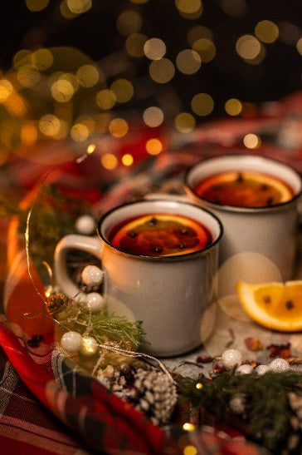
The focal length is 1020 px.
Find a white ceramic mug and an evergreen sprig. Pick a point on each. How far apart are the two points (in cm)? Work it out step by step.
White ceramic mug: at (153, 278), depth ≈ 67.2 cm
Evergreen sprig: at (96, 322), depth ≈ 68.0 cm
Difference across the image ≈ 4.8 cm
Depth difference = 68.0 − 67.2 = 0.8 cm
Total distance = √(difference across the image² + depth difference²) = √(4.8² + 0.8²) = 4.9 cm
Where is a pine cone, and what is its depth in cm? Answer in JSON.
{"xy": [143, 390], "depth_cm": 62.5}
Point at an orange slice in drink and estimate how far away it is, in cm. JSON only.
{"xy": [161, 235], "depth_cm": 71.3}
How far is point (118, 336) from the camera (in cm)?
68.0
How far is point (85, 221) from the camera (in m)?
0.79
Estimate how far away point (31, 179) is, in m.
0.92
